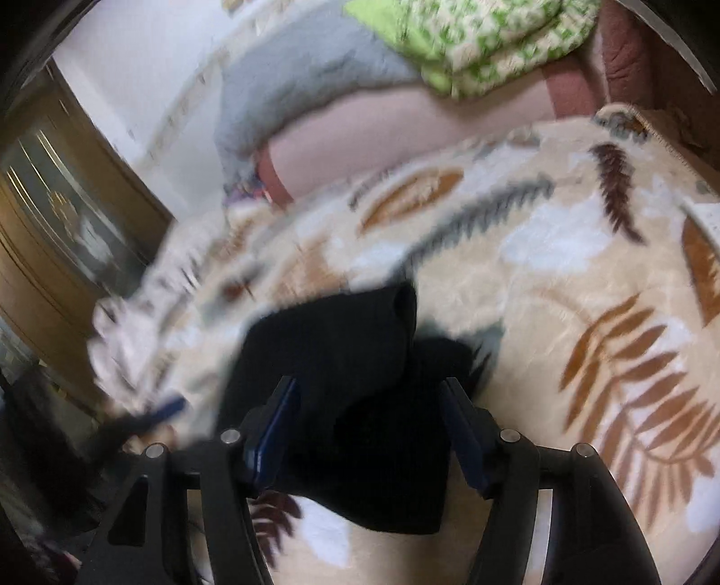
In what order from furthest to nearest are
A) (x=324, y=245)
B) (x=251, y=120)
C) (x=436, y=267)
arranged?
(x=251, y=120)
(x=324, y=245)
(x=436, y=267)

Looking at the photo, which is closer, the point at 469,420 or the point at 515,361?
the point at 469,420

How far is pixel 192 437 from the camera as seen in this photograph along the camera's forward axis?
277 millimetres

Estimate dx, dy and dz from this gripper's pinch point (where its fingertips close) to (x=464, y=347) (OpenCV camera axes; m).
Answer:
(0.065, -0.011, 0.051)

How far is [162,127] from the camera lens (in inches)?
30.86

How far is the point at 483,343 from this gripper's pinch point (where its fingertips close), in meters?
0.101

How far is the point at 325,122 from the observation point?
49.1 cm

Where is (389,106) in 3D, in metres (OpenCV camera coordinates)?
(0.043, -0.385, 0.421)

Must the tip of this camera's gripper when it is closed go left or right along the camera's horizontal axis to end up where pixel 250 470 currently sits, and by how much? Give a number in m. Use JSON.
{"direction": "left", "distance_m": 0.034}

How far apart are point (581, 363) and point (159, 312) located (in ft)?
2.173

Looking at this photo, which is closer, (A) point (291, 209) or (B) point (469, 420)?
(B) point (469, 420)

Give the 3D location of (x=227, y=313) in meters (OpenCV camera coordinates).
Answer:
(-0.228, 0.005, 0.417)

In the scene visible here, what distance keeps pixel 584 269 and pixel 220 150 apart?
2.666ft

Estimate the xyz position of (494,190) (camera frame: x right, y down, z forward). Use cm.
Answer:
(14.8, -13.9, 27.5)

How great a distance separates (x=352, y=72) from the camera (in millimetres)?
377

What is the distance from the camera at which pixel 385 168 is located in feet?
1.670

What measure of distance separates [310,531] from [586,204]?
1.221 feet

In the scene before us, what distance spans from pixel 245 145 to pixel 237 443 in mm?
737

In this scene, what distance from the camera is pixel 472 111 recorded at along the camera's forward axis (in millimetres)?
370

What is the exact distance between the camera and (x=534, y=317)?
0.170 metres

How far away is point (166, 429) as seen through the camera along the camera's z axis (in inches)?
12.33

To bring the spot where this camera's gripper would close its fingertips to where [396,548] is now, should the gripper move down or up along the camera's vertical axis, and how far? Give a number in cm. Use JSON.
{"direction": "down", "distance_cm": 11.2}

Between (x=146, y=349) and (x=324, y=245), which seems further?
(x=146, y=349)

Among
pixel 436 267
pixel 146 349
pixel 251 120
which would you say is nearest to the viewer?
pixel 436 267

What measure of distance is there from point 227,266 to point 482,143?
1.831ft

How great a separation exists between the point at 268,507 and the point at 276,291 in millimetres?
283

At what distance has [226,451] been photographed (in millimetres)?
67
